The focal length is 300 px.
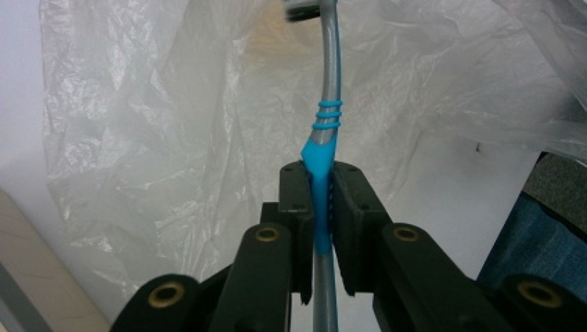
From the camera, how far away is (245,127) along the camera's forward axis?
0.819ft

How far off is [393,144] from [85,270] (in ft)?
0.82

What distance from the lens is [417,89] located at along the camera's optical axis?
272mm

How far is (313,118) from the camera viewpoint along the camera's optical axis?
25.7 cm

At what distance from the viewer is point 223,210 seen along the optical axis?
0.737ft

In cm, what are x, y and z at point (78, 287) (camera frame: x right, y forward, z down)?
(-13.9, 19.3, 7.8)

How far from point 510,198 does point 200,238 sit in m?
0.25

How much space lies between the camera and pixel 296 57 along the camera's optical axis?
0.921 feet

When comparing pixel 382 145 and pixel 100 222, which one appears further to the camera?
pixel 382 145

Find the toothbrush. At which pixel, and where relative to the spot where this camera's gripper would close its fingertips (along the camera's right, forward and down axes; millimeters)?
[321, 151], offset (-1, -27, -12)

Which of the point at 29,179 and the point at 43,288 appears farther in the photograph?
the point at 29,179

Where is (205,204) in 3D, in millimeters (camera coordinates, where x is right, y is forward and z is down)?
(-66, 225, 28)

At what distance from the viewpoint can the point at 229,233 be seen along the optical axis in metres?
0.22

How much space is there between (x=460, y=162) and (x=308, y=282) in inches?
9.01

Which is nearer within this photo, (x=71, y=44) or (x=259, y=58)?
(x=71, y=44)

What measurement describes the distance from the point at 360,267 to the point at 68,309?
16.6 cm

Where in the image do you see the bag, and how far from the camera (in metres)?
(173,139), 0.233 metres

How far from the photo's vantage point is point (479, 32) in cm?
26.6

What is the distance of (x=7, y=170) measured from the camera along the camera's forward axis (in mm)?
226
